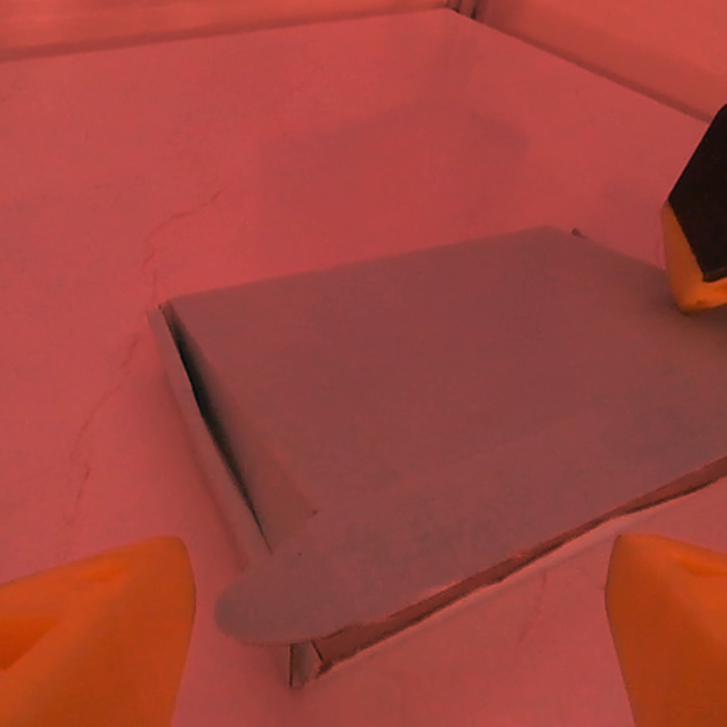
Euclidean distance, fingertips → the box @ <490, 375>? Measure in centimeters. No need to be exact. 12
